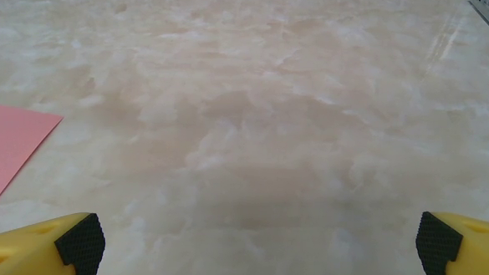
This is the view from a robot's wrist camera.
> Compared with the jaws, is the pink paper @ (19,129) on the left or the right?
Left
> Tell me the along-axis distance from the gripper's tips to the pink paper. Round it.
13 centimetres
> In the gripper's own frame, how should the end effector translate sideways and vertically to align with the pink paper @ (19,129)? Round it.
17 centimetres to the left, 4 centimetres down
